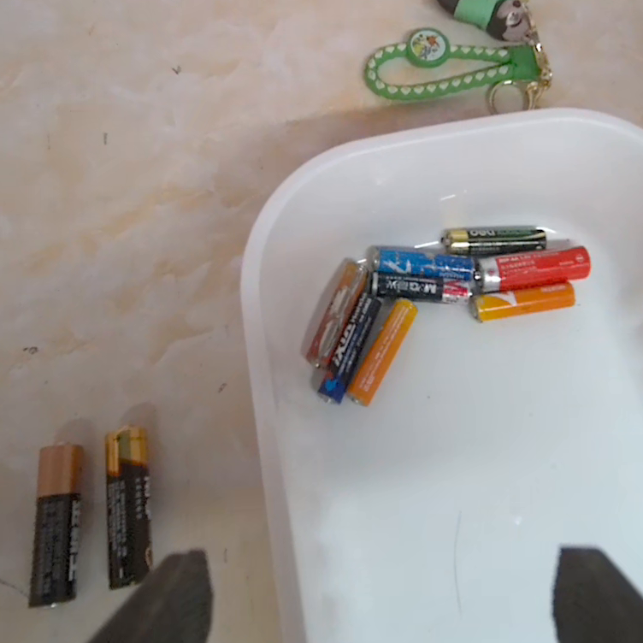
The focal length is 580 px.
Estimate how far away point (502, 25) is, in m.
0.30
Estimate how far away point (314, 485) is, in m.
0.22
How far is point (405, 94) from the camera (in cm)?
28.6
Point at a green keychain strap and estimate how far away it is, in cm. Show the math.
Pixel: (426, 49)
Opposite edges: (363, 74), (532, 47)
Size in pixels = sqrt((532 - 363)^2 + (74 - 47)^2) = 171 px
Actual size ≈ 8.9 cm
Distance from the camera = focal length * actual size / size in pixels = 580 * 8.9 / 171 = 30.2 cm
